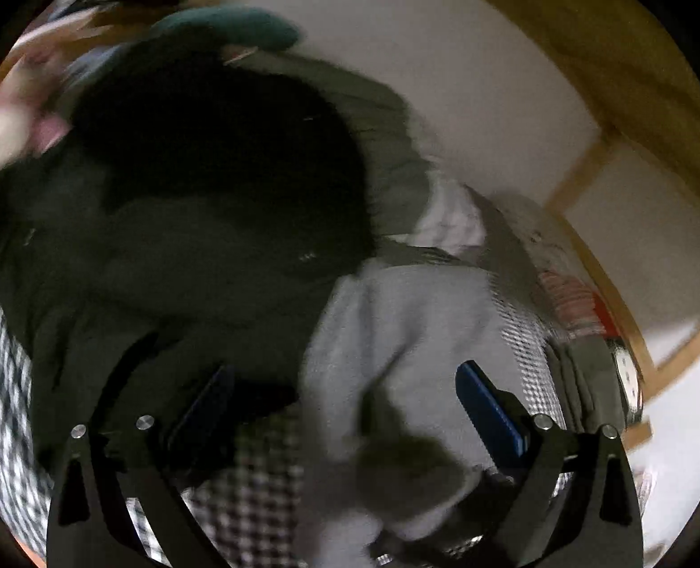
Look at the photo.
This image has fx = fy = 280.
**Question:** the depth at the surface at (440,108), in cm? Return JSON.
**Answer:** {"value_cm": 99.4}

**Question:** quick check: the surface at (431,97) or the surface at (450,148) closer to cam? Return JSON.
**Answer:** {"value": "surface at (431,97)"}

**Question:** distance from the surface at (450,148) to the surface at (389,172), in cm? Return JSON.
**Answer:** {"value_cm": 87.4}

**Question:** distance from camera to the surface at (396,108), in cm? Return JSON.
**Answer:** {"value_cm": 77.4}

